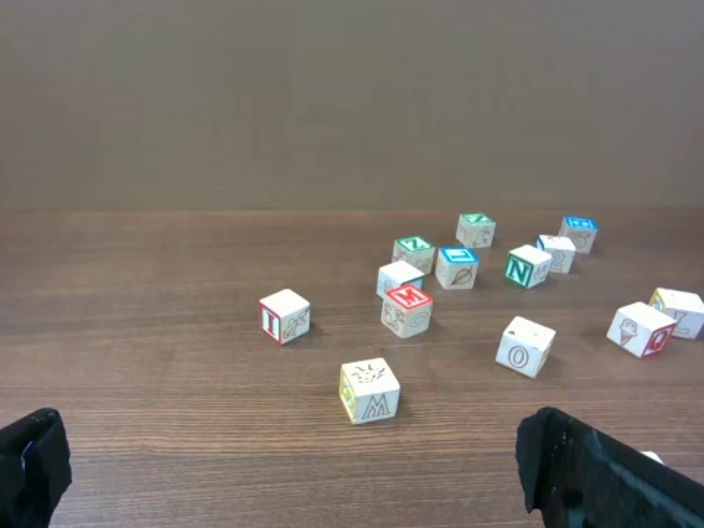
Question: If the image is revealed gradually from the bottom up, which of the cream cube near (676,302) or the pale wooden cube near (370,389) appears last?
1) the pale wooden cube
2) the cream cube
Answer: 2) the cream cube

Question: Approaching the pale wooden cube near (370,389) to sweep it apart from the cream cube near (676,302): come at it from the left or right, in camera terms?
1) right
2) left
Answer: 1) right

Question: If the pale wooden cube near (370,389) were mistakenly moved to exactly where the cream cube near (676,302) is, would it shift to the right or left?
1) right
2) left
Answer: 1) right

